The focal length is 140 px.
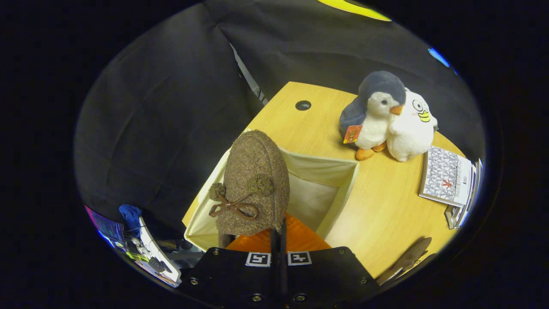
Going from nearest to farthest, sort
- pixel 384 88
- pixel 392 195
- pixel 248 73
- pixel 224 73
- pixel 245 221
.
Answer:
pixel 245 221
pixel 384 88
pixel 392 195
pixel 224 73
pixel 248 73

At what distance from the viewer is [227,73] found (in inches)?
21.73

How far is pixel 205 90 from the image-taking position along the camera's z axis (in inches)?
21.19

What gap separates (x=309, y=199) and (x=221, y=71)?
738 mm

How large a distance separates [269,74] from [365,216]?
0.790 meters

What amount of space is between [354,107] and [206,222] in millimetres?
392

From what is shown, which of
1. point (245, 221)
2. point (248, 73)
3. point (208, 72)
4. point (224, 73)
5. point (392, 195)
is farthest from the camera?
point (248, 73)

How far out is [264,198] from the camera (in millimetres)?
109

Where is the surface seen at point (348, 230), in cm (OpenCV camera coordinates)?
(16.0, 18.7, 26.0)

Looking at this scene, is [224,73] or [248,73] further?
[248,73]

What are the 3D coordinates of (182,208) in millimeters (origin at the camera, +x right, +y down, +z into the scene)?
(-737, 425, 827)

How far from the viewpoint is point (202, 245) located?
0.168 meters

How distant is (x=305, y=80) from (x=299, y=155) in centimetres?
52.1

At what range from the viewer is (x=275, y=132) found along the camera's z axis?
0.447 m

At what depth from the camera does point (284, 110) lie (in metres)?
0.483

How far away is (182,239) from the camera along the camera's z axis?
0.972m

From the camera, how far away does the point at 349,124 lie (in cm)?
24.6

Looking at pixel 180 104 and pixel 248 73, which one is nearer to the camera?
pixel 180 104

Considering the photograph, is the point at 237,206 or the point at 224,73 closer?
the point at 237,206

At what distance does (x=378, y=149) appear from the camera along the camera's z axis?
302mm

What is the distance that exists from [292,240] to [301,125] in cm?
39.6

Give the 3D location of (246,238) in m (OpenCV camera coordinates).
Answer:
(-0.025, 0.070, 0.091)

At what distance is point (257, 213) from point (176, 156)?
30.05 inches
